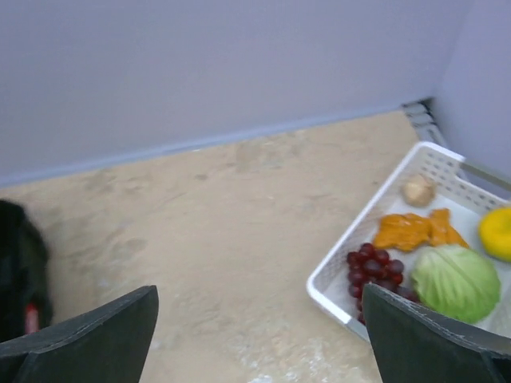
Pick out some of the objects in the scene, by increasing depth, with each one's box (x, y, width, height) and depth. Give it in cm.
1. green cabbage: [410, 245, 91, 78]; 39.3 cm
2. red grape bunch: [347, 243, 72, 81]; 43.7 cm

